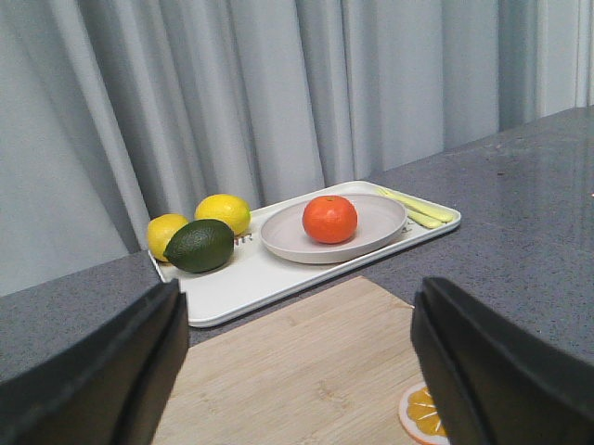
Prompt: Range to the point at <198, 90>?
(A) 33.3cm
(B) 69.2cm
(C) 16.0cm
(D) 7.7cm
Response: B

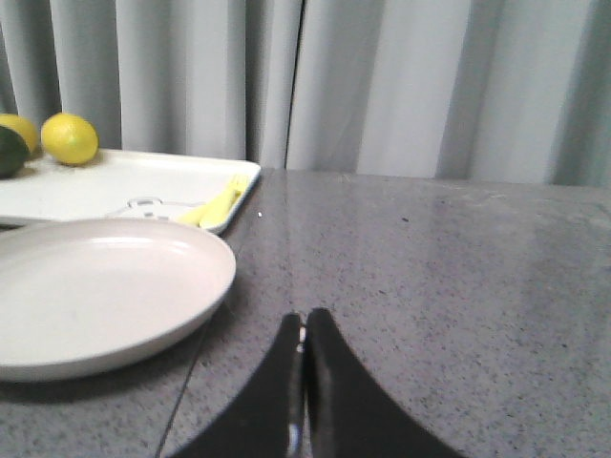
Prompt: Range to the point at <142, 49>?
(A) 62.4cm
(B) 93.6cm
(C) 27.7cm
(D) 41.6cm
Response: A

